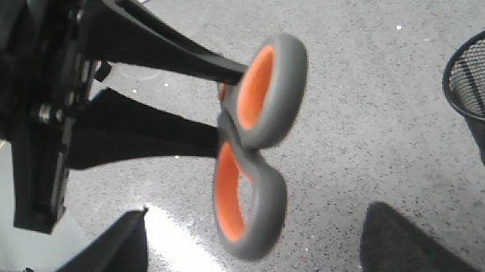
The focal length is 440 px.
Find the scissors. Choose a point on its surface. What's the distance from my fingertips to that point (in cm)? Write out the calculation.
Where the fingertips would meet: pixel (259, 237), depth ~ 11.7 cm
Scissors: pixel (248, 105), depth ~ 16.2 cm
Ahead = object depth - fingertip depth = 16.2 - 11.7 = 4.5 cm
Right of the fingertips ~ -0.4 cm
Down from the fingertips ~ -3.7 cm
Total distance = sqrt(ahead**2 + right**2 + down**2) = sqrt(4.5**2 + (-0.4)**2 + (-3.7)**2) = 5.8 cm
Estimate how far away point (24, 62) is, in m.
0.177
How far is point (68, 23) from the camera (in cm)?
18.5
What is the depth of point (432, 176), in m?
0.380
